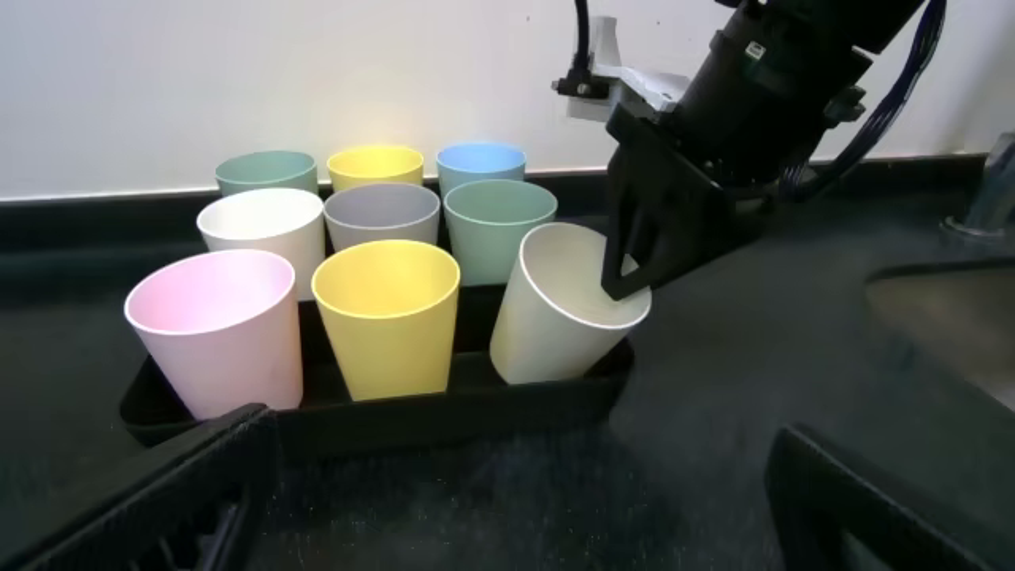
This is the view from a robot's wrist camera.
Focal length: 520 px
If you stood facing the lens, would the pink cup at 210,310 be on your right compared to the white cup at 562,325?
yes
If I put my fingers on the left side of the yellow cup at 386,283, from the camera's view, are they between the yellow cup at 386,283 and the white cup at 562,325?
no
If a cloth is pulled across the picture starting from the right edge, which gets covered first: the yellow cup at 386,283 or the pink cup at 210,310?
the yellow cup
